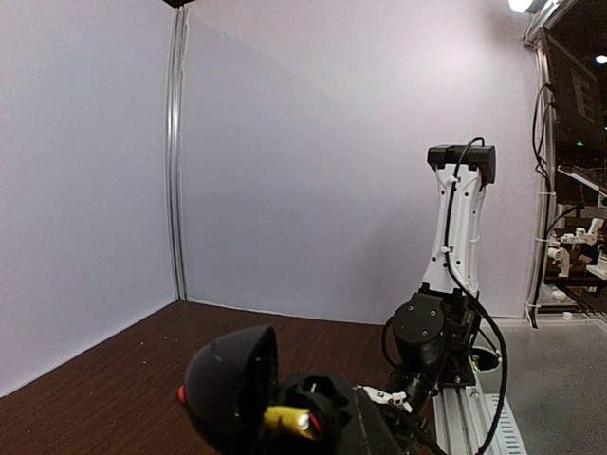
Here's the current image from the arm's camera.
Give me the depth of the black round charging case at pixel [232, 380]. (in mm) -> 65 mm.
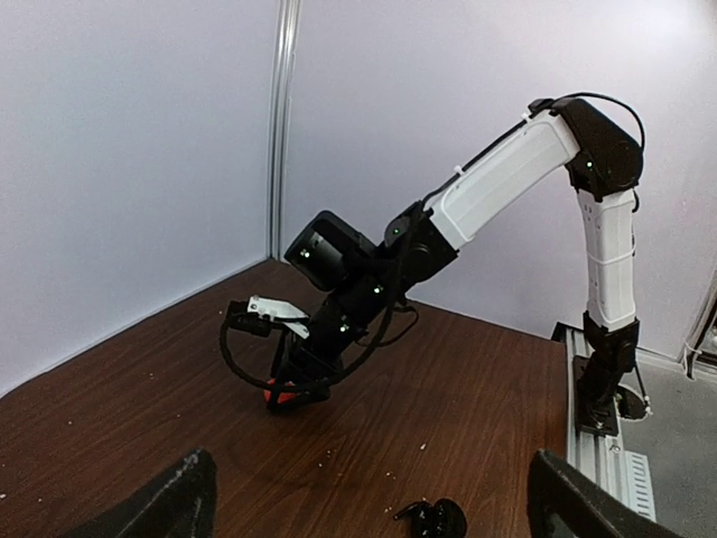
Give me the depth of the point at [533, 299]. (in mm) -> 732 mm.
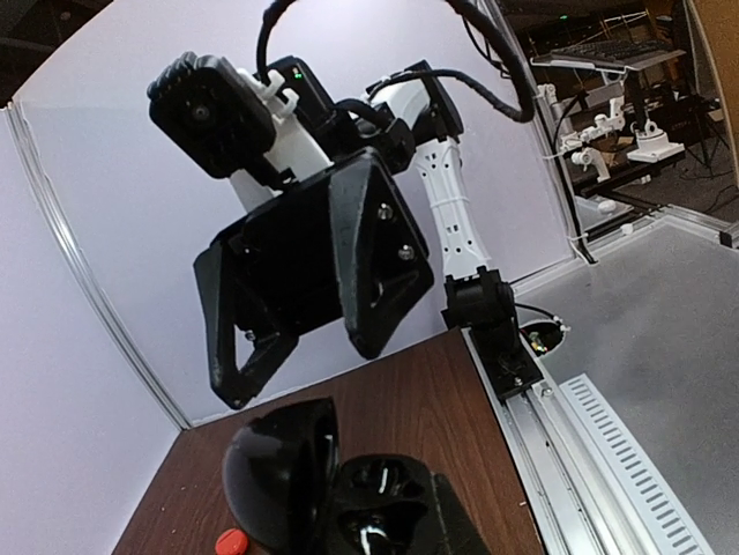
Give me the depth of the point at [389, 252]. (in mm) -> 167 mm.
